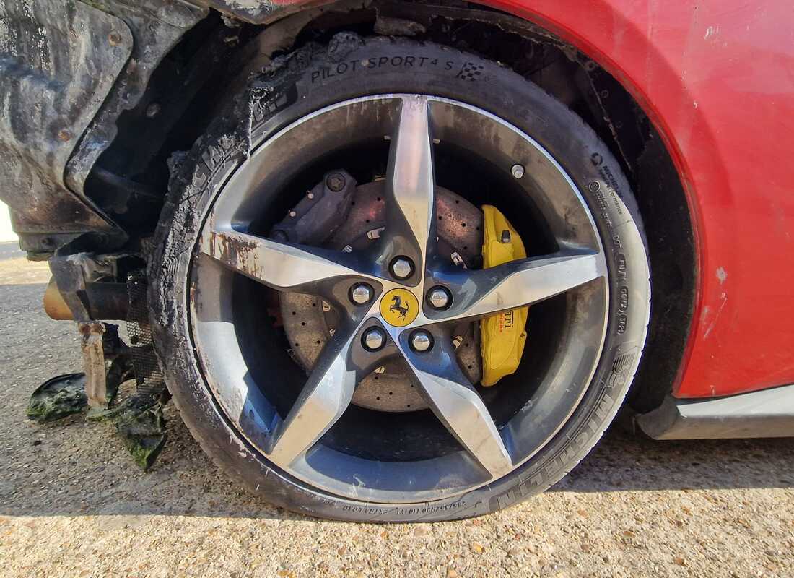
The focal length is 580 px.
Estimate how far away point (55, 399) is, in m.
1.096
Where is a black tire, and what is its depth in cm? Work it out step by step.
Position in the image: (380, 77)
Edges: (161, 216), (649, 292)
Size in the image = sqrt((649 - 161)^2 + (292 - 216)^2) = 494 px
Real size ≈ 65.3 cm
Distance from the camera = focal length * real size / size in the image = 580 * 65.3 / 494 = 76.7 cm
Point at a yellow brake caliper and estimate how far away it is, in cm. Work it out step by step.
Position in the image: (507, 321)
Edges: (494, 206), (502, 377)
Size in the image = sqrt((502 - 494)^2 + (377 - 206)^2) = 171 px
Real size ≈ 25.5 cm
Distance from the camera = focal length * real size / size in the image = 580 * 25.5 / 171 = 86.5 cm
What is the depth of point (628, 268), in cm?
78.0
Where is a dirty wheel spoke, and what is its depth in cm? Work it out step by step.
Position in the image: (411, 185)
Edges: (409, 282), (413, 96)
Size in the image = sqrt((413 - 409)^2 + (282 - 96)^2) = 186 px
Real size ≈ 24.3 cm
Distance from the camera = focal length * real size / size in the image = 580 * 24.3 / 186 = 75.8 cm
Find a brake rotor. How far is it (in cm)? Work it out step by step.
Position in the image: (358, 236)
Edges: (354, 402), (445, 190)
Size in the image = sqrt((445 - 354)^2 + (402 - 190)^2) = 231 px
Real size ≈ 36.2 cm
Distance from the camera = focal length * real size / size in the image = 580 * 36.2 / 231 = 90.9 cm
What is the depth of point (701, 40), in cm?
71.7
